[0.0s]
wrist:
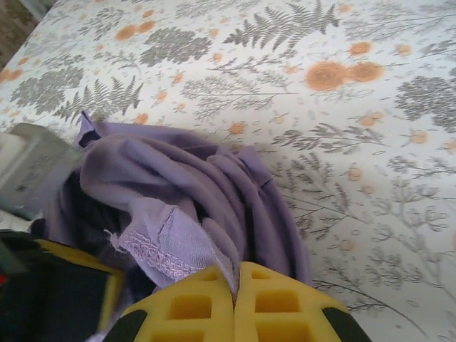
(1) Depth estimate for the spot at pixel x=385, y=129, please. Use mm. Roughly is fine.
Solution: 270 mm.
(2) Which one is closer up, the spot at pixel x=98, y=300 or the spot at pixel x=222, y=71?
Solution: The spot at pixel x=98, y=300.
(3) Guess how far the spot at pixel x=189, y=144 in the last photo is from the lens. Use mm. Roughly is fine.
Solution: 303 mm.
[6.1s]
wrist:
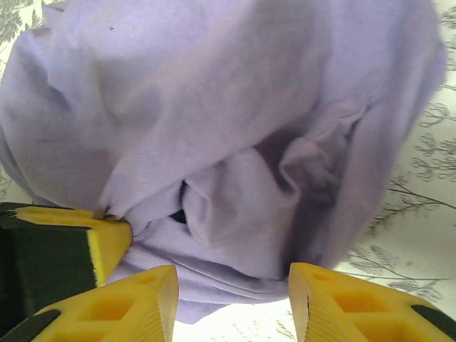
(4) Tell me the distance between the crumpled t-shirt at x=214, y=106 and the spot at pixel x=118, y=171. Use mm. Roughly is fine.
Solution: 66 mm.
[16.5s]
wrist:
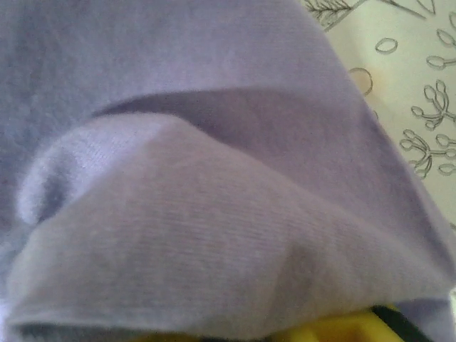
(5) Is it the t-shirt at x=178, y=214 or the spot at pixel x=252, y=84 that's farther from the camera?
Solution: The spot at pixel x=252, y=84.
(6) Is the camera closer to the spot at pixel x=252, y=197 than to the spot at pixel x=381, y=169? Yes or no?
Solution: Yes.
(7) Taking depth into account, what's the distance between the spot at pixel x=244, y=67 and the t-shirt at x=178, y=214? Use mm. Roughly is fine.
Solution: 52 mm.
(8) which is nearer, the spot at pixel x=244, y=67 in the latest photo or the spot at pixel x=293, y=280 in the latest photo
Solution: The spot at pixel x=293, y=280 in the latest photo.
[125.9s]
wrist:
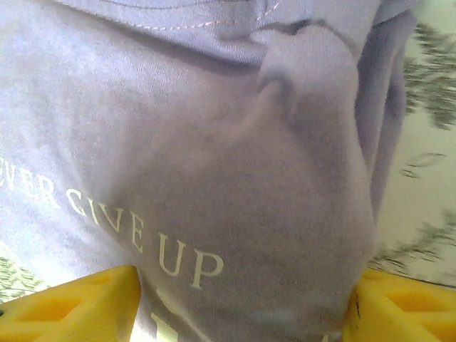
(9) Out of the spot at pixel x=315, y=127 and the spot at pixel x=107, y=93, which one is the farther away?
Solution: The spot at pixel x=107, y=93.
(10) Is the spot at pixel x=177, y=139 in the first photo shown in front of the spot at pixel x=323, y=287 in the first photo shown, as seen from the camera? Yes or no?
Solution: No.
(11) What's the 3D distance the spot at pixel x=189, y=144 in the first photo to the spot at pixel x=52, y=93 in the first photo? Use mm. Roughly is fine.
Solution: 321 mm.
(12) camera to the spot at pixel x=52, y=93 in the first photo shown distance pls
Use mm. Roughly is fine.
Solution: 465 mm.
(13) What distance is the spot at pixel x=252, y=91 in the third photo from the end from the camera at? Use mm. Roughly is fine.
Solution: 151 mm.
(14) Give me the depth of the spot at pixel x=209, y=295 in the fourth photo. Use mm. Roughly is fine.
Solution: 81 mm.
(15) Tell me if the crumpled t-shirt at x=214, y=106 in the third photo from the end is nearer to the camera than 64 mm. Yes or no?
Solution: No.
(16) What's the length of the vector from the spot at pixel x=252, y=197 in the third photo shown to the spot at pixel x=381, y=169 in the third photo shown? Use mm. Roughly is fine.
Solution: 48 mm.
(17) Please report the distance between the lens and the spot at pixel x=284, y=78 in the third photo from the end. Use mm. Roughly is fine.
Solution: 159 mm.
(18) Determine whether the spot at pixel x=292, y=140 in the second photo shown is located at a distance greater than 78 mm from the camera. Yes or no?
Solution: Yes.
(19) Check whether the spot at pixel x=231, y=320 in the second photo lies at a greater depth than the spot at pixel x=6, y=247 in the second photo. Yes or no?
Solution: Yes.
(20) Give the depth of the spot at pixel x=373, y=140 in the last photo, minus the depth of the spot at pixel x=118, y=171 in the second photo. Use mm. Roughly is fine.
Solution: -71 mm.
